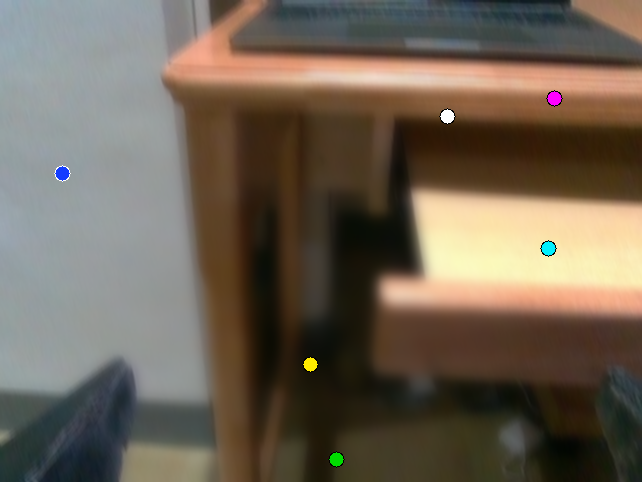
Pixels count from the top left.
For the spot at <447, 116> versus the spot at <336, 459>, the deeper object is the spot at <336, 459>.
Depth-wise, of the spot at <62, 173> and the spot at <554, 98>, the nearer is the spot at <554, 98>.
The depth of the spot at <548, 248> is 34 centimeters.
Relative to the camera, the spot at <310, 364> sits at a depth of 120 centimeters.
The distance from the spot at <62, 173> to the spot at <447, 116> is 55 centimeters.
